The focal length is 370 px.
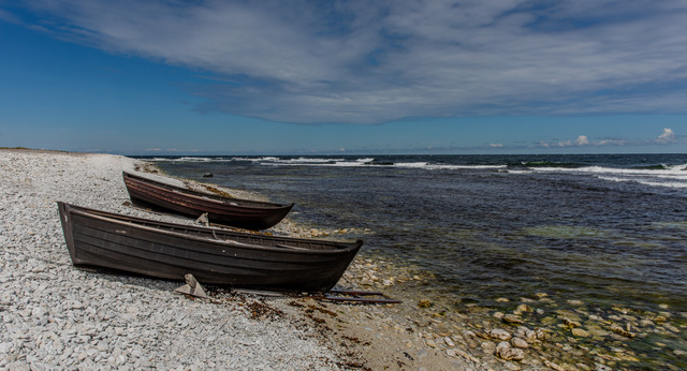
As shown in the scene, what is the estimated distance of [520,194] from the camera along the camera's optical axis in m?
31.7

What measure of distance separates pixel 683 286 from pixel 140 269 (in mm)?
14156

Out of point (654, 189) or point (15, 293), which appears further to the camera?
point (654, 189)

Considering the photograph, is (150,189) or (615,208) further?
(615,208)

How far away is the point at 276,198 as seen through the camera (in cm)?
2834

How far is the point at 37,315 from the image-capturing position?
5980mm

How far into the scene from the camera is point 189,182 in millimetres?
32375

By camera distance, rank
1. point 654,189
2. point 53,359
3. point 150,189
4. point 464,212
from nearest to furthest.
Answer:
point 53,359
point 150,189
point 464,212
point 654,189

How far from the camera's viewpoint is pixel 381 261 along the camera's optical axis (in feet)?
41.8

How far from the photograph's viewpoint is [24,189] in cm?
1538

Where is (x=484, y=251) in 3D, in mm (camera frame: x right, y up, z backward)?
(5359, -2506, -13992)

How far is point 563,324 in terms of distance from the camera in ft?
27.1

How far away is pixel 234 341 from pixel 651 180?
52052 millimetres

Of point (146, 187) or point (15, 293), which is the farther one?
point (146, 187)

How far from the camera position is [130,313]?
670 centimetres

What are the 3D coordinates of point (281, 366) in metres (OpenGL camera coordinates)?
(-1.00, -2.94, -5.98)

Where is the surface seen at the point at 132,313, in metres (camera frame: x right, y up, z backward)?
(-3.84, -2.34, -6.71)

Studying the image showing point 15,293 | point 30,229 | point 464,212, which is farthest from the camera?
point 464,212

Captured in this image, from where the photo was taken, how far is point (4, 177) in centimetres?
1762

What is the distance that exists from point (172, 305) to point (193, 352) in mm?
1777

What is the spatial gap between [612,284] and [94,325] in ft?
41.3

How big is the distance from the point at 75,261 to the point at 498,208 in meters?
22.7

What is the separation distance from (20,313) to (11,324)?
0.29m
